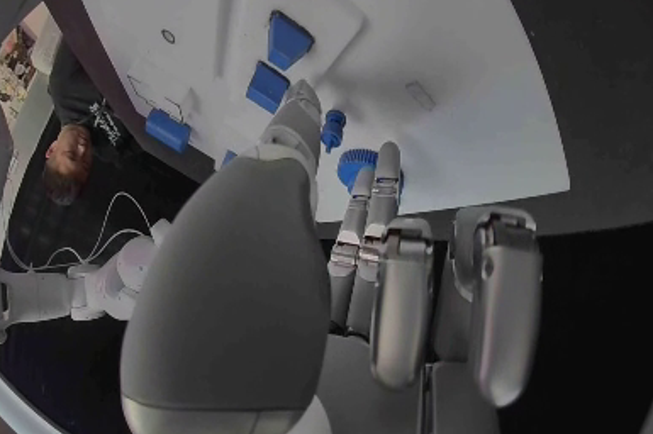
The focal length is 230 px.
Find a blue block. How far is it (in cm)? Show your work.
Location: (289, 41)
Opposite edges: (269, 61), (296, 24)
Span in pixels = √((296 - 269)² + (61 - 24)²) = 46 px
True span ≈ 2.0 cm
Depth = focal length × true span / span in pixels = 230 × 2.0 / 46 = 10.0 cm
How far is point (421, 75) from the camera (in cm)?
10.5
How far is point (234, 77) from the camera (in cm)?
15.1
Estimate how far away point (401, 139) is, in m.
0.154
